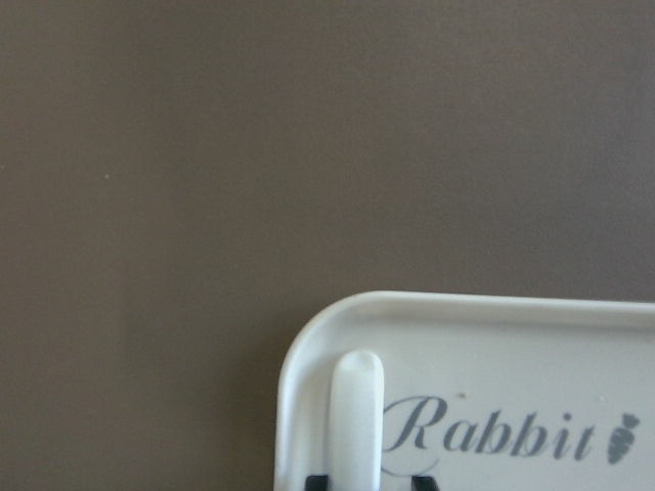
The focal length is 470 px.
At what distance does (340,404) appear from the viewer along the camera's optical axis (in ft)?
0.519

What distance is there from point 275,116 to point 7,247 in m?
0.116

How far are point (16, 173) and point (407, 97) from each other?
15.3 cm

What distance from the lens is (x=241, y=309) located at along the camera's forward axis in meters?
0.173

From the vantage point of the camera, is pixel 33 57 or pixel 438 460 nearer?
pixel 438 460

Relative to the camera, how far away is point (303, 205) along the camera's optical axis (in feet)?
0.566

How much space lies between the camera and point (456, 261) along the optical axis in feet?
0.545

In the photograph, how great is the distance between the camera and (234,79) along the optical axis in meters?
0.177

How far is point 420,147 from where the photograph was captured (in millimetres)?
169

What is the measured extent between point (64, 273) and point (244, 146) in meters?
0.084

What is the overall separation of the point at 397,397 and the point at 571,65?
13.1 cm

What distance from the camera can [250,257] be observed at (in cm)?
17.4

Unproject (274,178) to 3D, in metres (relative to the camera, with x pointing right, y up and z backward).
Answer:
(-0.020, 0.024, -0.174)

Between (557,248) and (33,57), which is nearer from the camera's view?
(557,248)

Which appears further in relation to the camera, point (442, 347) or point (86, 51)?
point (86, 51)

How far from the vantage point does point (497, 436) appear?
159 mm

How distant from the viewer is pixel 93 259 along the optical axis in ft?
0.590

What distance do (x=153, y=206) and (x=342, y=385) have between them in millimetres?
96

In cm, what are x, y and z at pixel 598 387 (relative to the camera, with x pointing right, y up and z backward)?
(8.9, -4.8, -15.7)

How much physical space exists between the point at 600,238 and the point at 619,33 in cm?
7.2

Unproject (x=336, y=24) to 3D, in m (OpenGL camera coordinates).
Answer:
(0.003, 0.081, -0.174)
